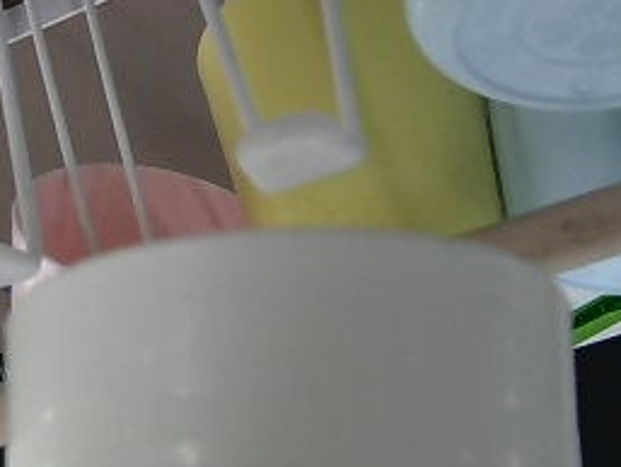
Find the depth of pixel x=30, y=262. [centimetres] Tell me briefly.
The depth of pixel x=30, y=262 is 21cm.
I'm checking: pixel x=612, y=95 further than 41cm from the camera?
no
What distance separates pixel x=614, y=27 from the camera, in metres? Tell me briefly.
Relative to the camera, pixel x=614, y=27 sits at a depth of 0.18m.
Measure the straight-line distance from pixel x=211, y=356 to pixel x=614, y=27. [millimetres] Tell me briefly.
The 3D distance between pixel x=211, y=356 and pixel x=614, y=27 comes to 104mm.
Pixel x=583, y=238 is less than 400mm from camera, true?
yes
